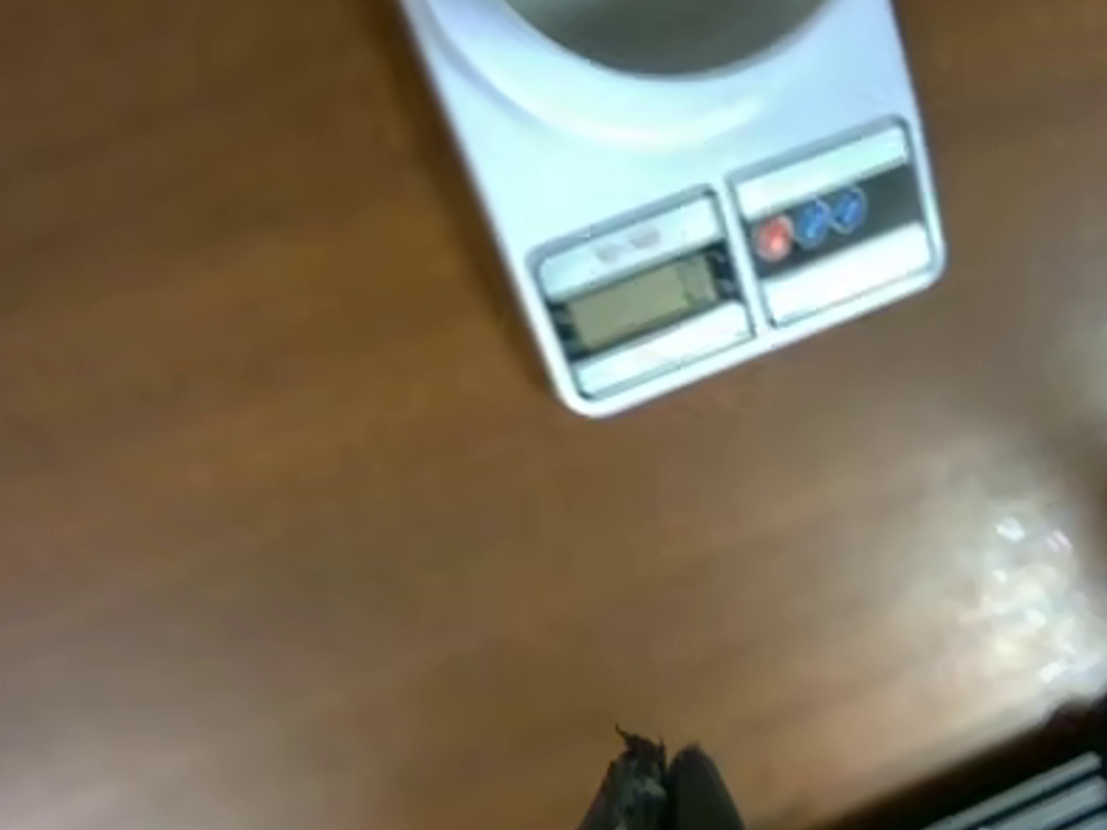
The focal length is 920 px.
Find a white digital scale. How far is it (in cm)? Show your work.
Location: (684, 108)
Opposite edges: (482, 197), (899, 39)
Span in pixels = √((899 − 482)² + (197 − 39)²) = 446 px
True span ≈ 15.3 cm
Depth = focal length × true span ÷ span in pixels = 920 × 15.3 ÷ 446 = 31.6 cm
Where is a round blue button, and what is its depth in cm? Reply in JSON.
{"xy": [845, 204], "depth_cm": 32.8}
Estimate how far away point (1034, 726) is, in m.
0.422
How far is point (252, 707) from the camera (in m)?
0.343
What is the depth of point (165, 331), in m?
0.308
